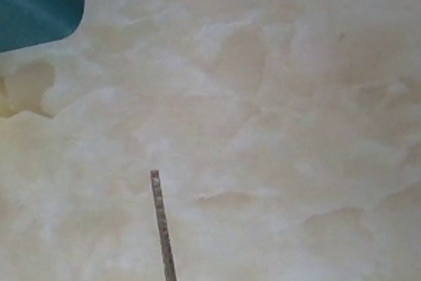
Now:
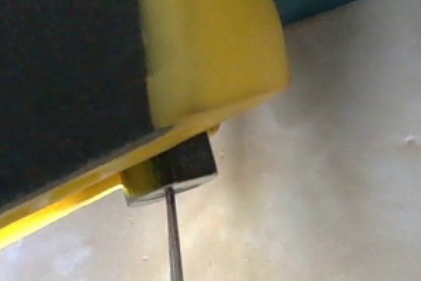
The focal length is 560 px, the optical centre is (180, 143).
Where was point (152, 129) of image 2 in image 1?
moved
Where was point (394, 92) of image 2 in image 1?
[190, 169]
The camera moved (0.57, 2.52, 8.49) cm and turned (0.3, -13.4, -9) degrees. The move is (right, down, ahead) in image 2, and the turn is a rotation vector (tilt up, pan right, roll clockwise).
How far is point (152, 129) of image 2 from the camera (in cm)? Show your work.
In image 1: it moved, so can't triangulate
Estimated depth ≈ 6.7 cm
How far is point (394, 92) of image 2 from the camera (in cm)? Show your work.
In image 1: (190, 169)
Lens distortion: small
Without the rotation = (190, 169) rotated by (-0.3, 13.4, 9) degrees = (319, 185)
Disparity in y = 185 − 92 = 93 px
Pixels from centre = 185 − 143 = 42 px
Depth = (focal length × move down − pixels from centre × move ahead) / disparity = (560 × 2.52 − 42 × 8.49) / 93 = (1411.2 − 356.58) / 93 = 1054.62 / 93 = 11.3 cm
